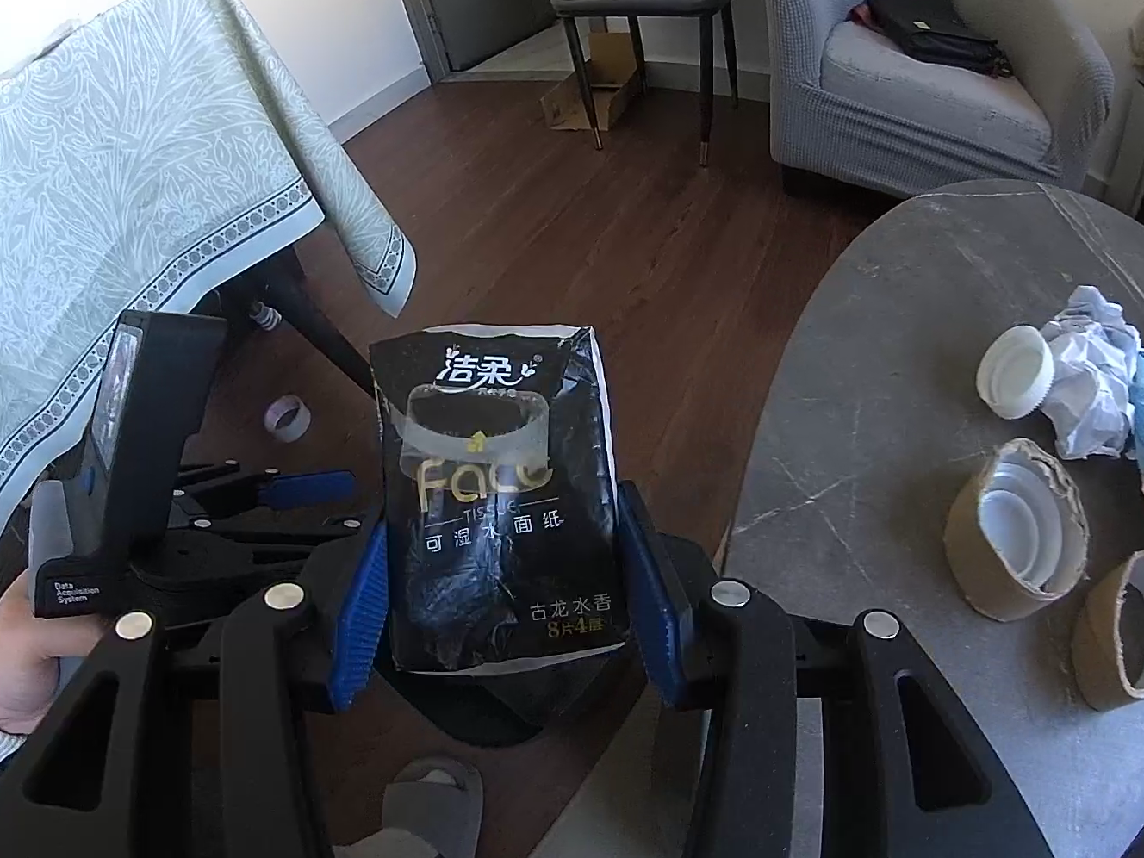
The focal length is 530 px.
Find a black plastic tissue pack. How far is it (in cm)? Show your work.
Location: (498, 500)
Opposite edges: (384, 504), (613, 497)
Apparent size = √((613 − 384)² + (504 − 497)²) = 229 px
Real size ≈ 4.8 cm
Depth = focal length × real size / apparent size = 530 × 4.8 / 229 = 11.1 cm
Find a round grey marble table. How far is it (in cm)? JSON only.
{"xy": [895, 378], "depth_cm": 14.2}
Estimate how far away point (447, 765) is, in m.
0.47
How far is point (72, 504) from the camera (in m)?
0.13
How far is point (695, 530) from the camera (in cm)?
62.6
